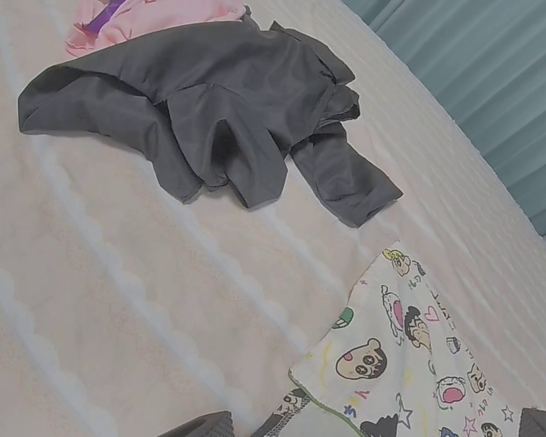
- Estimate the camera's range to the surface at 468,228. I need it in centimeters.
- Roughly 55 centimeters.
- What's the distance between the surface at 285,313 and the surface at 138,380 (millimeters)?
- Roughly 132 millimeters.
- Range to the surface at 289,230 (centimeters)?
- Roughly 33 centimeters.
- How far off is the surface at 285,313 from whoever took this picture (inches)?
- Roughly 11 inches.
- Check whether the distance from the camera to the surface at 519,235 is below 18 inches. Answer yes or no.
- No.
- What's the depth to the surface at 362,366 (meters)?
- Roughly 0.25 meters.
